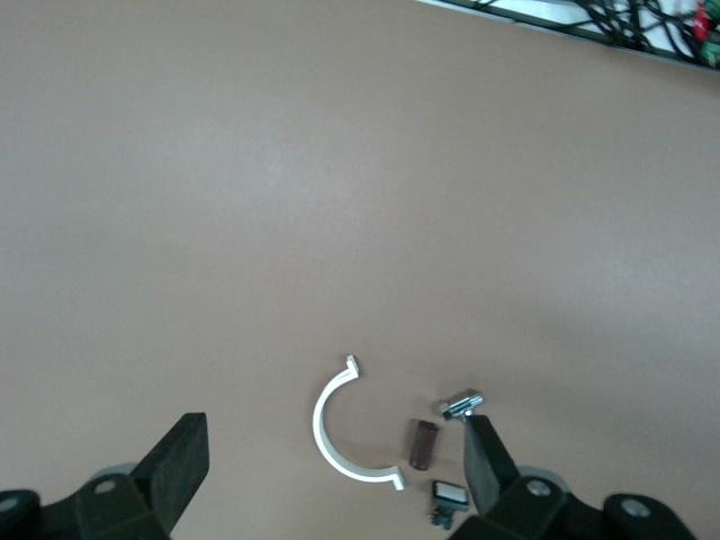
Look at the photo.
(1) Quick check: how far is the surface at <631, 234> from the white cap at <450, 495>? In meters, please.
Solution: 0.429 metres.
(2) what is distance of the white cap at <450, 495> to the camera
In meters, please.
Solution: 0.602 metres.
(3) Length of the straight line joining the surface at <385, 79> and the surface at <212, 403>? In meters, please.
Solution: 0.527 metres.
